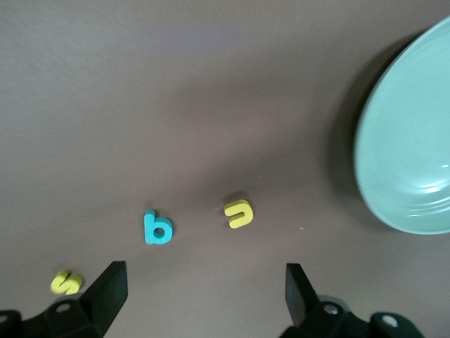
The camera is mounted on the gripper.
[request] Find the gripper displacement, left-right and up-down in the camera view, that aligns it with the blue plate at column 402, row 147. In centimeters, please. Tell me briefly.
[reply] About 17.3 centimetres to the right and 7.0 centimetres up.
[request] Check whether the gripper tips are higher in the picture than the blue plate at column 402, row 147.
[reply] No.
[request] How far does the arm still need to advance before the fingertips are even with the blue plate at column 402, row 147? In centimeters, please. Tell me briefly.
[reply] About 9.1 centimetres, forward only.
